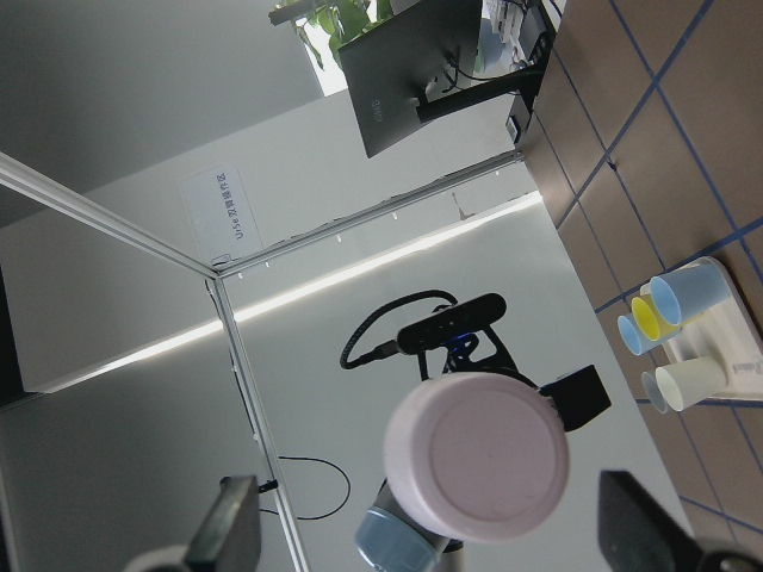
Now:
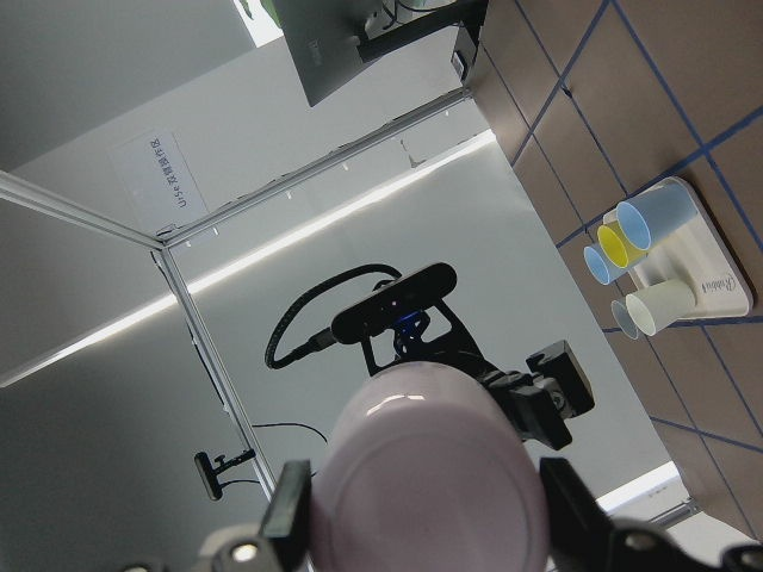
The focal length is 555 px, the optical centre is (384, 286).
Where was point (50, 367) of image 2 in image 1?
[97, 378]
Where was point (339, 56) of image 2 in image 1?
[398, 114]
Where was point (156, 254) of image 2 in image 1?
[210, 282]
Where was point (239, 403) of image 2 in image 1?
[268, 432]
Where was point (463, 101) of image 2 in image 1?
[513, 163]
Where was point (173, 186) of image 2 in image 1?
[233, 218]
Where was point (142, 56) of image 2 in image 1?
[218, 97]
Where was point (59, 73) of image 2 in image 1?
[142, 106]
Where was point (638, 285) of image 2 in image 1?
[671, 359]
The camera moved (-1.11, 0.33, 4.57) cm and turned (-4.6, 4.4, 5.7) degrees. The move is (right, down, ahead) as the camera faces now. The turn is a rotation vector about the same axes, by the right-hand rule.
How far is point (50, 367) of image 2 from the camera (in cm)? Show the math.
Match in image 1: (97, 378)
Lens distortion: small
Without the rotation = (97, 378) rotated by (4.6, -4.4, -5.7) degrees = (54, 367)
Shift in x = 54 - 50 = 4 px, too small to triangulate
Depth by eye ≈ 257.8 cm
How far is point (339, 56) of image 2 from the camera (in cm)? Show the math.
Match in image 1: (398, 114)
Lens distortion: small
Without the rotation = (398, 114) rotated by (4.6, -4.4, -5.7) degrees = (335, 65)
Shift in y = 65 - 56 = 9 px, too small to triangulate
Depth by eye ≈ 128.3 cm
